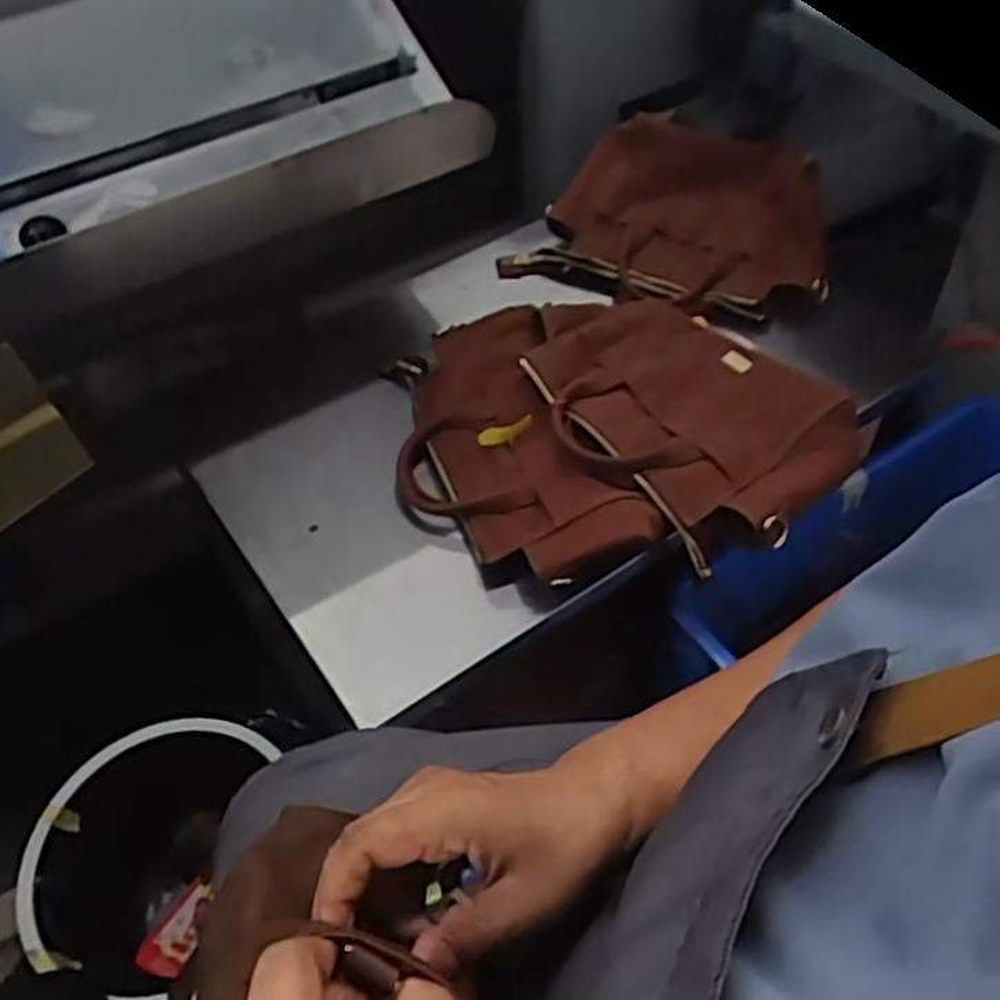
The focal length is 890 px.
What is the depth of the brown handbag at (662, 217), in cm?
102.8
